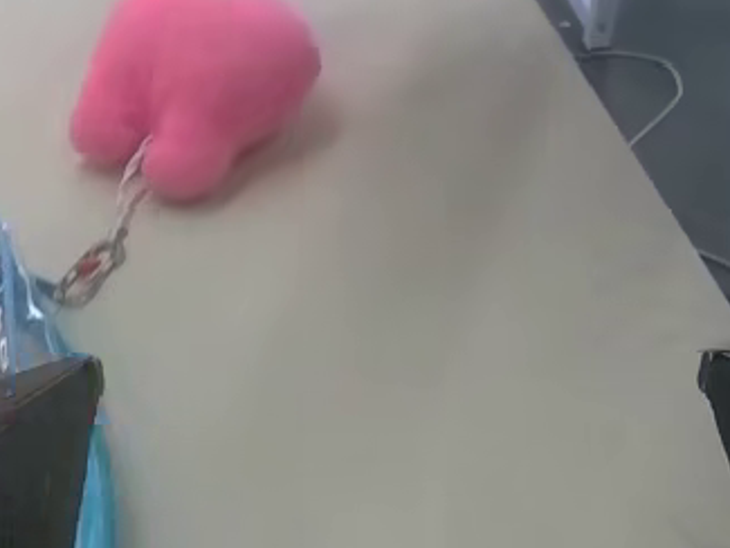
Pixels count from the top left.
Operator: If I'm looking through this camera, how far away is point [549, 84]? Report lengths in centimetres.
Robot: 38.0cm
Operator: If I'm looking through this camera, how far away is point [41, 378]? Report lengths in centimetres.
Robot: 8.7cm
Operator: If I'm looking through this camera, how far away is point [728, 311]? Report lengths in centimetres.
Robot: 28.6cm
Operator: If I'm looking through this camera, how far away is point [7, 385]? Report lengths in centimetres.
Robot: 8.5cm
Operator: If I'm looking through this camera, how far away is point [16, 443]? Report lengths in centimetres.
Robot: 7.3cm
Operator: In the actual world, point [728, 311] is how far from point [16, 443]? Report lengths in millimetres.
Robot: 257mm
